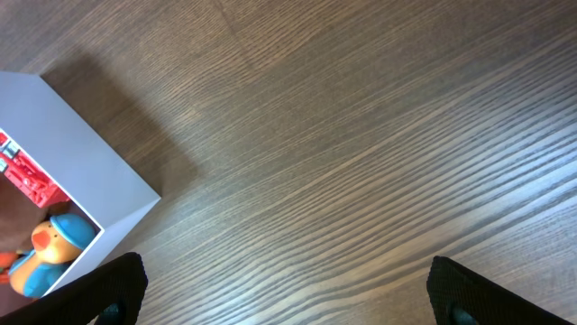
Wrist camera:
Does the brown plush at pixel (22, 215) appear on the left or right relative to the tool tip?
Left, that's it.
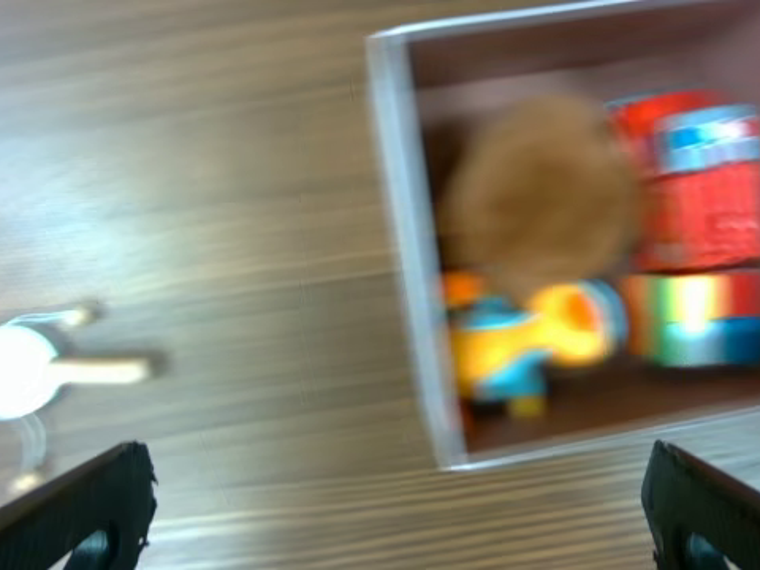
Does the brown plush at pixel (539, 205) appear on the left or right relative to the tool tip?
Right, that's it.
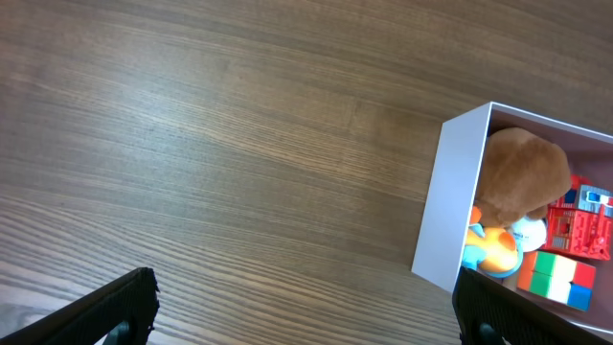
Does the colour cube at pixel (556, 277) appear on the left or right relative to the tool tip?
Right, that's it.
